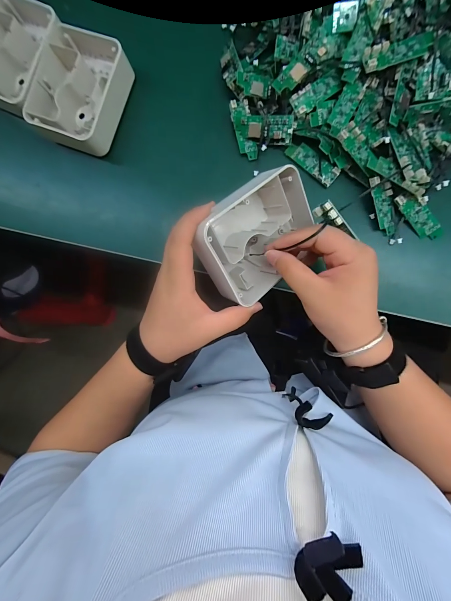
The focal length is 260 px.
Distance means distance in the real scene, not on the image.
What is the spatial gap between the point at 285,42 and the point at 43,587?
49.2 centimetres

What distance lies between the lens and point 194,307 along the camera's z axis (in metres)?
0.249

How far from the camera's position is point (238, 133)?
32.4cm

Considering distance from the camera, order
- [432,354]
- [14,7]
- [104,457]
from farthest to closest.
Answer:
[432,354], [14,7], [104,457]

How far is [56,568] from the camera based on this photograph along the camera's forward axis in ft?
0.483

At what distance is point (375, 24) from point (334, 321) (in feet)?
1.020

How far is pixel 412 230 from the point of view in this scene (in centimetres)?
31.3

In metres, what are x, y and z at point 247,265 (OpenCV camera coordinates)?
(0.025, -0.041, 0.297)

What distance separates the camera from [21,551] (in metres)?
0.155

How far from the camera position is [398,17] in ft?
0.864

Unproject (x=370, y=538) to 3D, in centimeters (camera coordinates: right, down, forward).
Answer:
(9.1, 15.0, 16.3)

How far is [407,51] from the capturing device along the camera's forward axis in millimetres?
268

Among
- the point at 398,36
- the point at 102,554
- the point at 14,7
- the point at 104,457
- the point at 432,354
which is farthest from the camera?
the point at 432,354

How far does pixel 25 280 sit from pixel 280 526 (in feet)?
2.314

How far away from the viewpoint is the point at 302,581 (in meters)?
0.145

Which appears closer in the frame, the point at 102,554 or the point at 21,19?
the point at 102,554

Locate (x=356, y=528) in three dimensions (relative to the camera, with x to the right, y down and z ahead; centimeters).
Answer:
(8.4, 14.7, 16.7)

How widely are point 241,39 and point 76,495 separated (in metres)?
0.507

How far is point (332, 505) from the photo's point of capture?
174 millimetres

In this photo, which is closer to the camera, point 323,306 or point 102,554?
point 102,554

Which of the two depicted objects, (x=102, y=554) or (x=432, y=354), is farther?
(x=432, y=354)

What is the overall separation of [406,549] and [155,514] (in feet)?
0.517

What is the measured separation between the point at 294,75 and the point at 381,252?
226 mm
